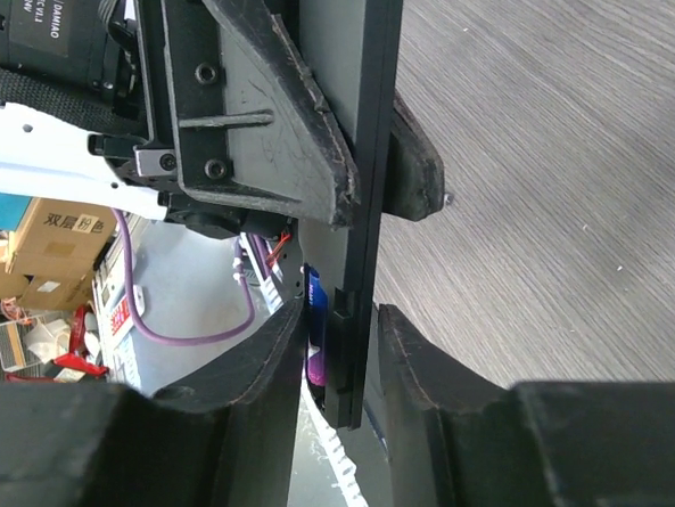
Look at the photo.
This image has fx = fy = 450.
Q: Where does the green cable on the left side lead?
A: The curved cable on the left is purple, not green.
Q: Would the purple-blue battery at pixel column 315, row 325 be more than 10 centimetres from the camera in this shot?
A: yep
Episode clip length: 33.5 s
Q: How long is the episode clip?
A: 33.5 s
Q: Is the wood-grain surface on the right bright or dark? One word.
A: Bright
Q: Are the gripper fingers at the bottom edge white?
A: No, they're black.
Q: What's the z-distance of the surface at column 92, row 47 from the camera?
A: Roughly 19.4 centimetres.
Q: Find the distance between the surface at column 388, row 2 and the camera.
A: 8.6 centimetres from the camera.
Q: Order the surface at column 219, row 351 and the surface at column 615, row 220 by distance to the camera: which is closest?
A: The surface at column 615, row 220, by the look of it.
